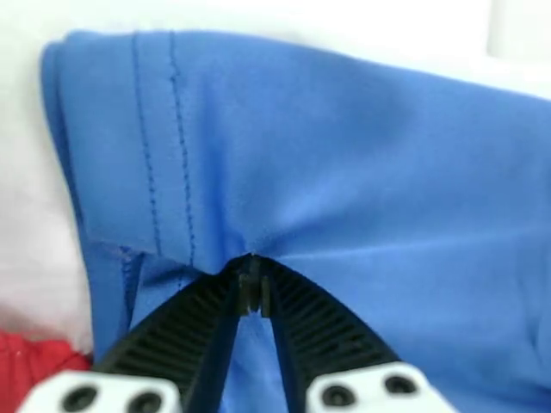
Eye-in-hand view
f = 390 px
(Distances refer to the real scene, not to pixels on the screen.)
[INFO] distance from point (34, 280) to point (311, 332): 98 millimetres
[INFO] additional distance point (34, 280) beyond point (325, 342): 44 millimetres
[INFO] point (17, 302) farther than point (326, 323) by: 43 millimetres
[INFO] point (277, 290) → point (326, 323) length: 18 millimetres
